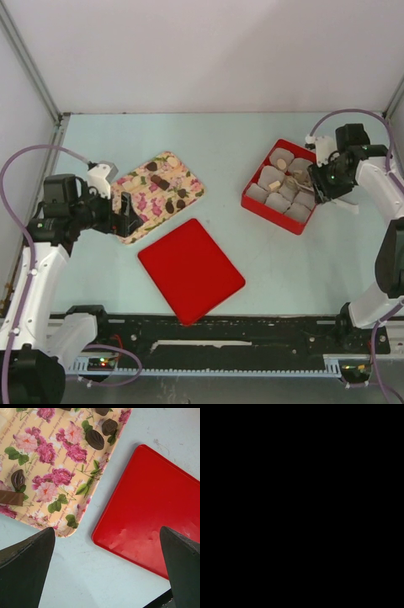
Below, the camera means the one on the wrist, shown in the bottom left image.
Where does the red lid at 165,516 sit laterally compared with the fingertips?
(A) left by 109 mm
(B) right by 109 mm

(B)

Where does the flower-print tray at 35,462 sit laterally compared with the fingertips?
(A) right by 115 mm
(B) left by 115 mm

(B)

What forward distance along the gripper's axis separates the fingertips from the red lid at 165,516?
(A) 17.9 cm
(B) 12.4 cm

(B)

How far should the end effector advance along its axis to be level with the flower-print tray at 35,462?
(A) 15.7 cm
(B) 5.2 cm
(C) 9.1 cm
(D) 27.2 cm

(A)

